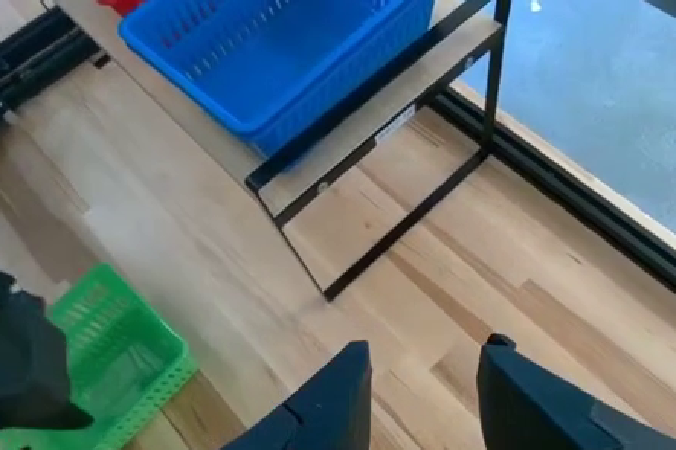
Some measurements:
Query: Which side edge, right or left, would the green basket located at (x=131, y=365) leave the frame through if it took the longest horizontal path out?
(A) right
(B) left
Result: A
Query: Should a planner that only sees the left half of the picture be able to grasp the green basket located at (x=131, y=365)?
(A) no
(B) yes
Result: B
